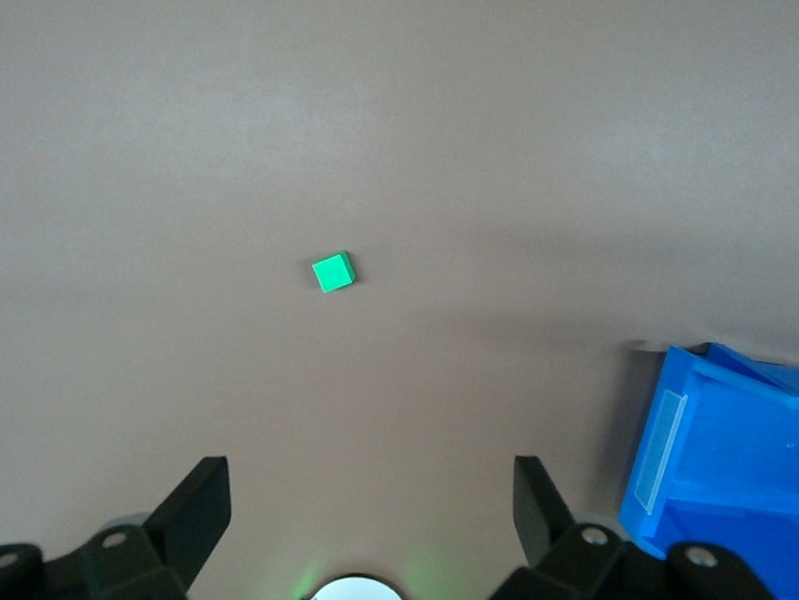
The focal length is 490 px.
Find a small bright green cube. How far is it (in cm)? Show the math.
Pixel: (333, 271)
Edges: (317, 279), (351, 265)
Apparent size = √((351 − 317)² + (279 − 265)²) = 37 px
True size ≈ 4.0 cm
Depth = focal length × true size / apparent size = 490 × 4.0 / 37 = 53.0 cm
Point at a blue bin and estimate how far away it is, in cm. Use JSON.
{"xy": [714, 478], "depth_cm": 61.7}
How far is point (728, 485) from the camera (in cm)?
61.9
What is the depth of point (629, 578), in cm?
9.9
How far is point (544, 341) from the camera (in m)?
0.58
